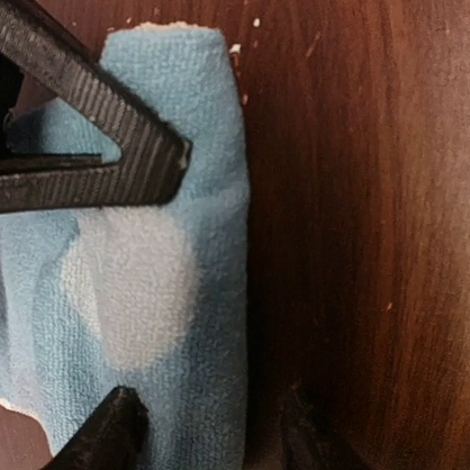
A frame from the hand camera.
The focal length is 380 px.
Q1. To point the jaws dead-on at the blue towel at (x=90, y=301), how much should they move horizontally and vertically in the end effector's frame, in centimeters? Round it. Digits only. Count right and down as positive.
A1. (-3, -2)

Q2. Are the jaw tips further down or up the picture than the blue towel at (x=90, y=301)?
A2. down

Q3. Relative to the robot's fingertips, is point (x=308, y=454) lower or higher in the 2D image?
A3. lower

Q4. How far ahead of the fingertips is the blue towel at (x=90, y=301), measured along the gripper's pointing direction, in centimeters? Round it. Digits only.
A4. 2

